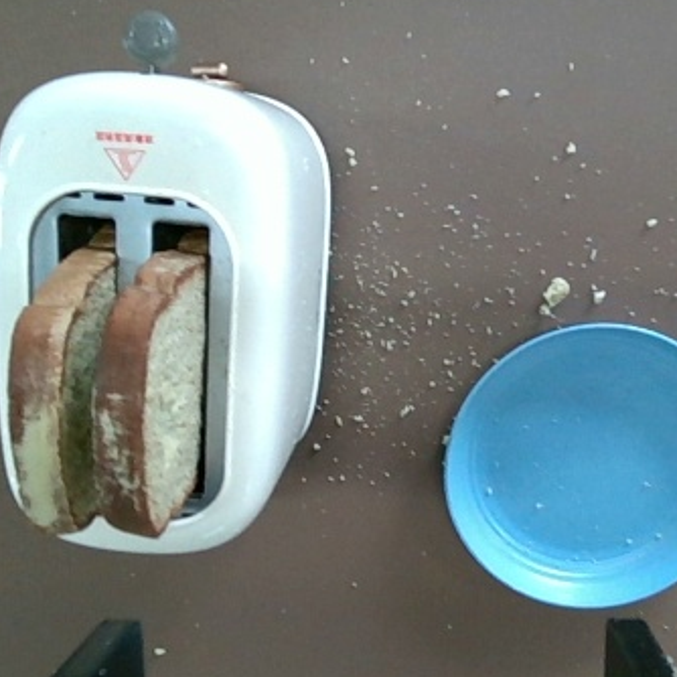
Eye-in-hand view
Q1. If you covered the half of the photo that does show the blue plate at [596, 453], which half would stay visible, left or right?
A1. Left

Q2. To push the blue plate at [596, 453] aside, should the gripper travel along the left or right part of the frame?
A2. Right

